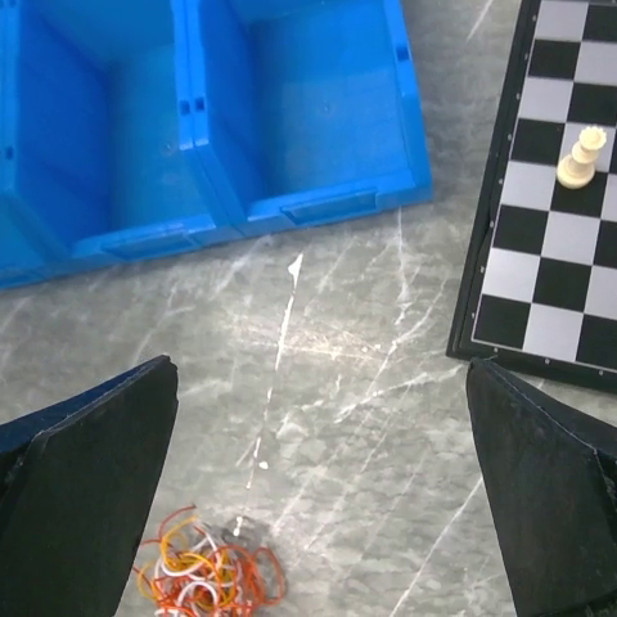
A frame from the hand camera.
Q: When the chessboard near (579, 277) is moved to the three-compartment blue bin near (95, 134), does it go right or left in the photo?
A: left
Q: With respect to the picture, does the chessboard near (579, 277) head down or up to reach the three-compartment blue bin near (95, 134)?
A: up
